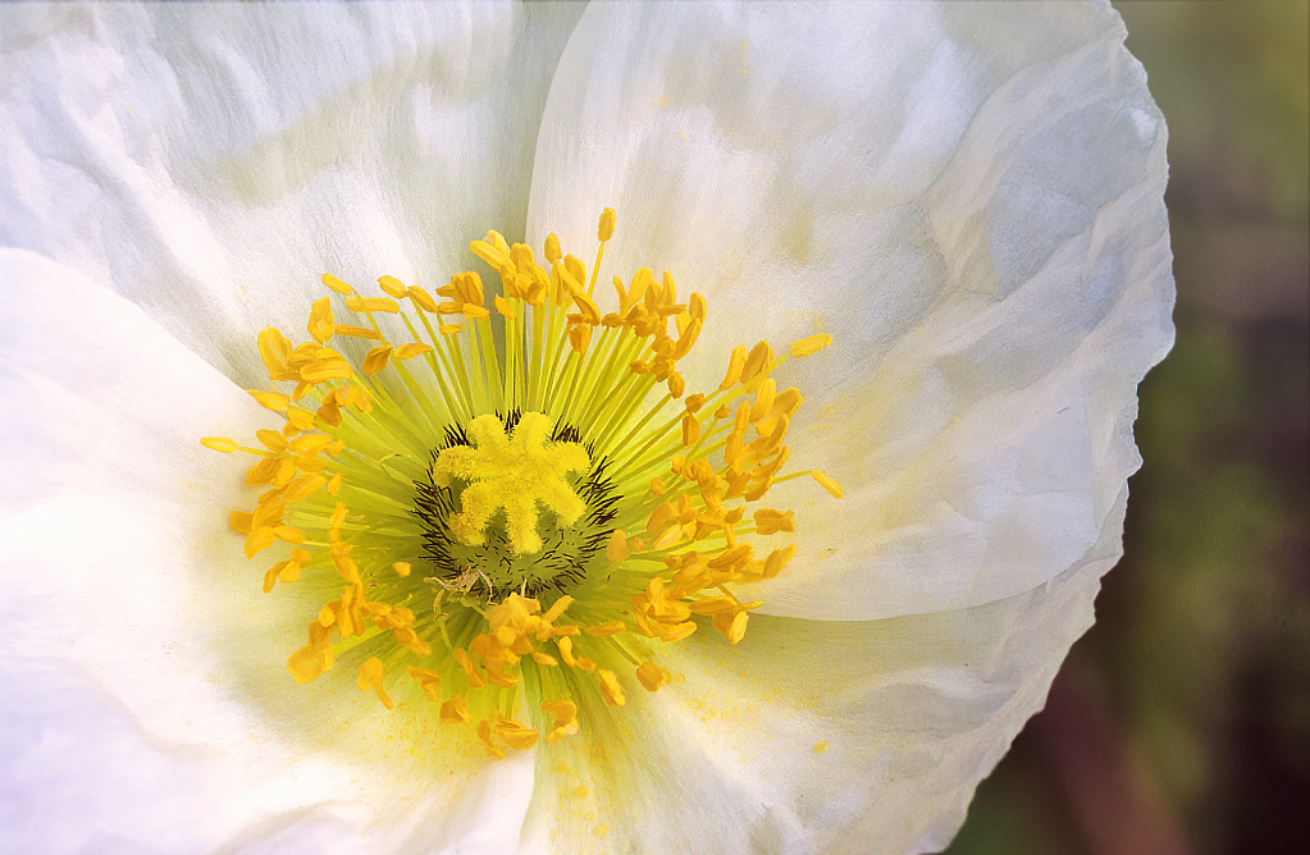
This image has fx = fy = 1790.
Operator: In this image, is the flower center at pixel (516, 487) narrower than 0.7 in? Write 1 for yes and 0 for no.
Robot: 0
